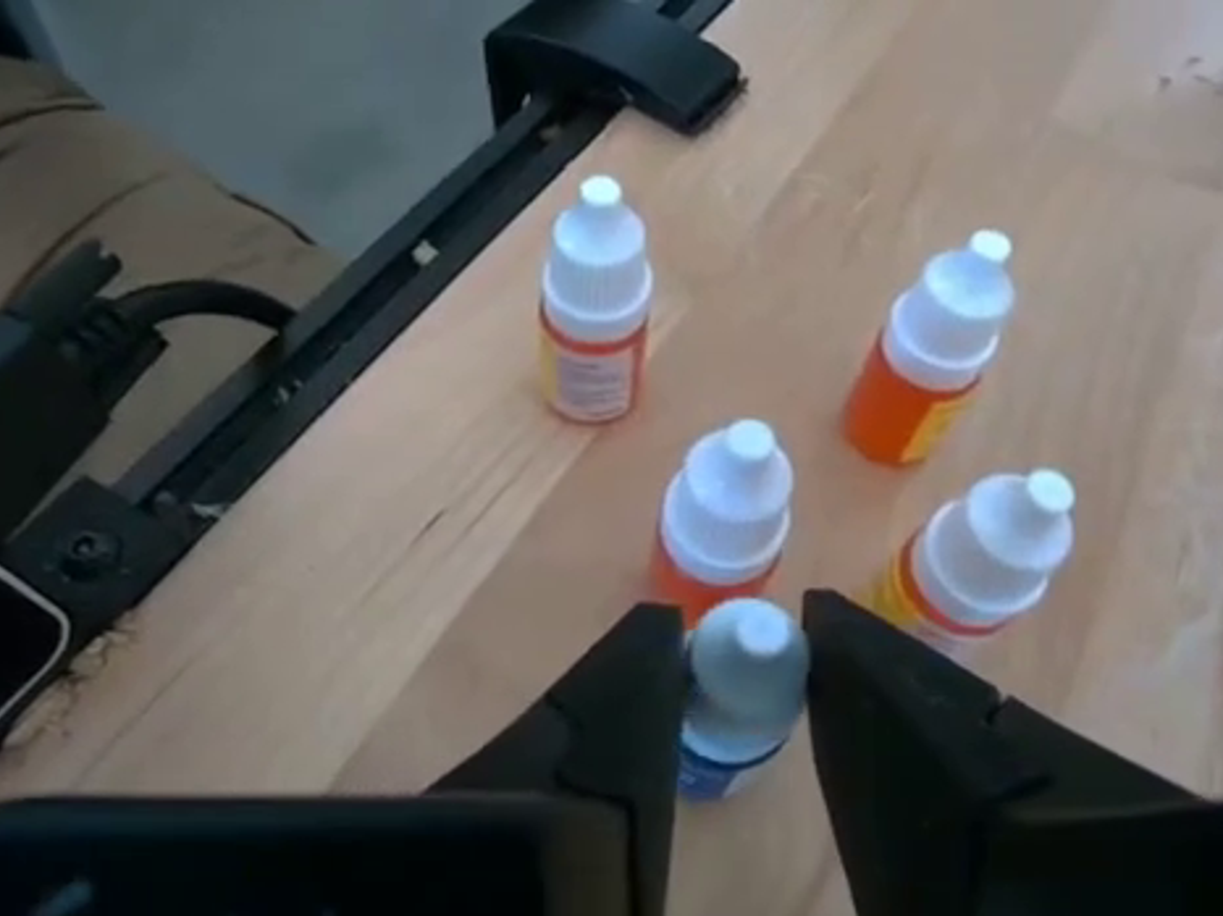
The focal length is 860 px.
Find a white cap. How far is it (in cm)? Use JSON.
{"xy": [728, 489], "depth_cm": 10.8}
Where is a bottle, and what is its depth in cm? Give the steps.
Pixel: (938, 339)
Endpoints: (888, 322), (981, 369)
Span in pixels = sqrt((981 - 888)^2 + (369 - 322)^2) = 104 px
Actual span ≈ 1.7 cm
Distance from the camera = focal length * actual span / span in pixels = 860 * 1.7 / 104 = 14.1 cm
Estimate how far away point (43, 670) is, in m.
0.119
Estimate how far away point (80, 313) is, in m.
0.122
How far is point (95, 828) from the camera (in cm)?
3.5
